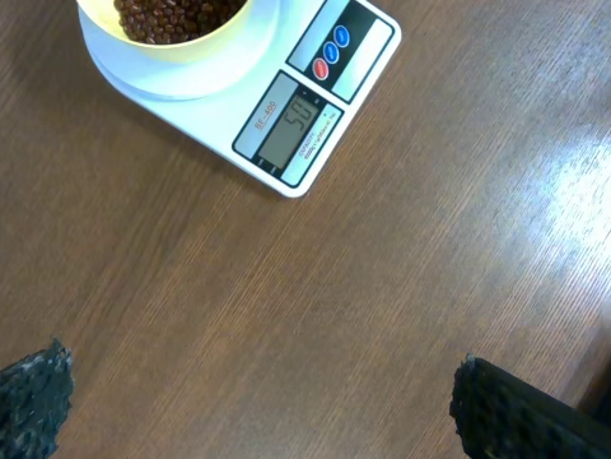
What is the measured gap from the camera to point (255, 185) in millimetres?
309

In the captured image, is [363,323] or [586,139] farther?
[586,139]

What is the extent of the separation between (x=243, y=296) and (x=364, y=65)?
190 millimetres

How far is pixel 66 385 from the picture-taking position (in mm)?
90

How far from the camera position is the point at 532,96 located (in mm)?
327

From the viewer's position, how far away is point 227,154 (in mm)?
289

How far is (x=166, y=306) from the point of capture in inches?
11.73

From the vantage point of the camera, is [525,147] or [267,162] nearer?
[267,162]

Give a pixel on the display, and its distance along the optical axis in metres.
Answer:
[294, 124], 0.296 metres

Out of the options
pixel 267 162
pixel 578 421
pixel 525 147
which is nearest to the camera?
pixel 578 421

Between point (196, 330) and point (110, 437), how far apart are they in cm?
10.0

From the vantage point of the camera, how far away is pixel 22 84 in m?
0.305

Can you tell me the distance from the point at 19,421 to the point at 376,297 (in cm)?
25.8

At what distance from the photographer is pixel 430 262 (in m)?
0.312

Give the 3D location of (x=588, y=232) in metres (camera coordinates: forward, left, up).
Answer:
(0.321, -0.207, -0.002)

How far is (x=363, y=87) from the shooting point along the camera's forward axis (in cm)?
30.4

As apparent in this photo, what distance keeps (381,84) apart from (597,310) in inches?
8.99

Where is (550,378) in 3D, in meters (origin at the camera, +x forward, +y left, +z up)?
(0.311, -0.175, -0.107)
